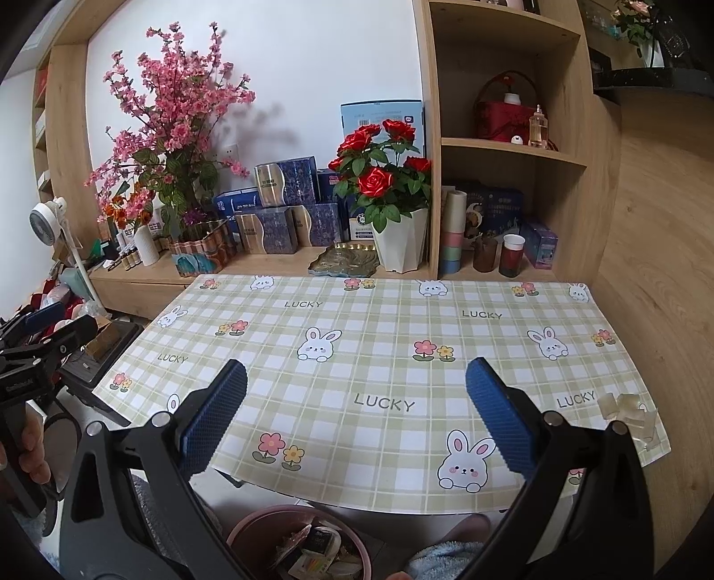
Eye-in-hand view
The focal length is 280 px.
### Please give distance of pixel (250, 160) from the table at (512, 294).
Looks like 1083 mm.

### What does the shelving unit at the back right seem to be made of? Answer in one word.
Wood

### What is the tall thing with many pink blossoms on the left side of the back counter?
It is an arrangement of pink blossom branches in a patterned basket-like container.

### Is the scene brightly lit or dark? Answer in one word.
Bright

